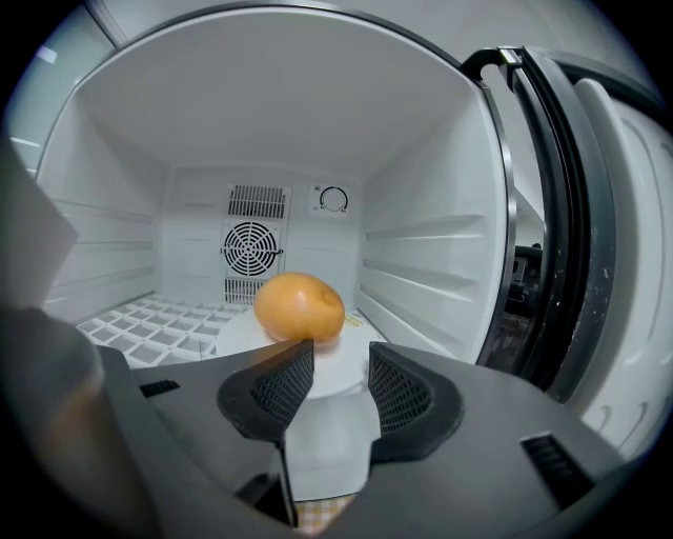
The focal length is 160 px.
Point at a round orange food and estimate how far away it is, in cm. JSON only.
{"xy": [296, 305], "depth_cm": 11.2}
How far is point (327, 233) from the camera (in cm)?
25.6
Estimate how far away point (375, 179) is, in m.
0.217
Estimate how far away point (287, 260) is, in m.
0.245
